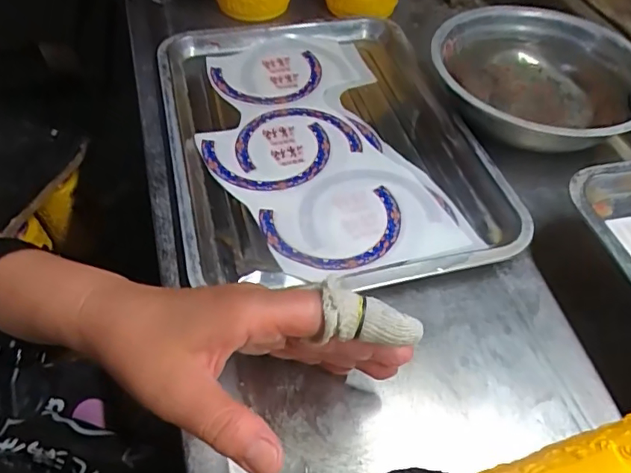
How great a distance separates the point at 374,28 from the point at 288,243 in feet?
0.96

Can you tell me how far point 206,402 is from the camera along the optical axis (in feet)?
0.75

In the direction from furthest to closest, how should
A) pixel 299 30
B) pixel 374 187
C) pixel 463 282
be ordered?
pixel 299 30 → pixel 374 187 → pixel 463 282

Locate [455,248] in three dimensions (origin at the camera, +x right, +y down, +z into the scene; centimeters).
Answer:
(10.4, 0.9, 38.6)

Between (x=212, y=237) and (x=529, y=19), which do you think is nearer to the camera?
(x=212, y=237)

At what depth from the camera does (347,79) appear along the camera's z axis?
51.7 cm

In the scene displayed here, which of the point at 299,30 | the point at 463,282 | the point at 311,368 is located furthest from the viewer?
the point at 299,30

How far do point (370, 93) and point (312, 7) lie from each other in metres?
0.23

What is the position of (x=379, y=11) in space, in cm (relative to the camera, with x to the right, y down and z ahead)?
(7.2, -25.0, 57.9)

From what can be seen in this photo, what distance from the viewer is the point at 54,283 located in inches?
11.00

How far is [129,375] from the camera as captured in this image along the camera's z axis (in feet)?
0.79

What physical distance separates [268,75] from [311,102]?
0.06 metres

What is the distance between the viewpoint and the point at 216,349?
0.25m

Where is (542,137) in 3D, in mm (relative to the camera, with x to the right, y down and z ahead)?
(188, -82, 430)

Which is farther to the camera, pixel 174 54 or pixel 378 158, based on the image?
pixel 174 54

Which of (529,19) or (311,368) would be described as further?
(529,19)

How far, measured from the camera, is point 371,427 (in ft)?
1.03

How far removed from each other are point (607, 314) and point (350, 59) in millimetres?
337

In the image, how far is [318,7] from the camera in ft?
2.20

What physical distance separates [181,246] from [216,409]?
0.562 ft

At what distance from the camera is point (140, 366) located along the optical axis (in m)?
0.24

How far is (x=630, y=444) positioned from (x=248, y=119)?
0.38m

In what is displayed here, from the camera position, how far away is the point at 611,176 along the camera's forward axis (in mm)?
383
